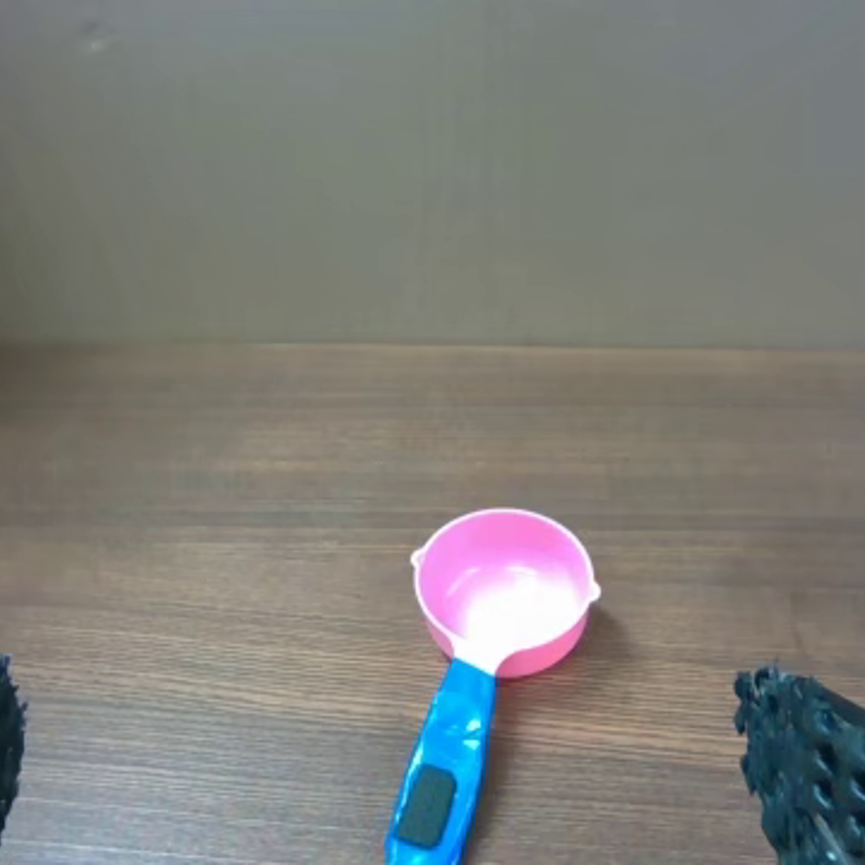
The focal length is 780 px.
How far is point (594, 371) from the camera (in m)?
0.566
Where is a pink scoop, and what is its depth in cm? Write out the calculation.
Pixel: (508, 589)
Opposite edges: (470, 515), (547, 667)
Size in pixels = √((547 - 470)² + (667 - 515)²) = 170 px
True size ≈ 7.5 cm
Depth = focal length · true size / size in pixels = 780 · 7.5 / 170 = 34.4 cm
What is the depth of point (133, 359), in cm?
63.4
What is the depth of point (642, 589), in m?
0.363
